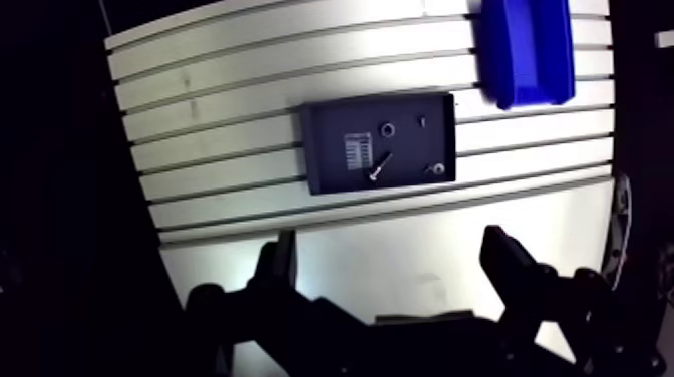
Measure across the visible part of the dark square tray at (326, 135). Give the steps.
Actual size ≈ 21.3 cm
Edges: (302, 149), (454, 134)
Size in pixels = √((454 − 302)² + (149 − 134)²) = 153 px
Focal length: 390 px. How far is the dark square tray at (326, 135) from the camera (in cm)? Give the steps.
Depth = focal length × actual size ÷ size in pixels = 390 × 21.3 ÷ 153 = 54.3 cm
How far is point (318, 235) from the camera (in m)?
0.58
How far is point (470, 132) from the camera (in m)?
0.53
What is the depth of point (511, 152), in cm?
53.8
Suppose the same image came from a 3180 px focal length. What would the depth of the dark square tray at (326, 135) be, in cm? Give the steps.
Depth = focal length × actual size ÷ size in pixels = 3180 × 21.3 ÷ 153 = 442.7 cm
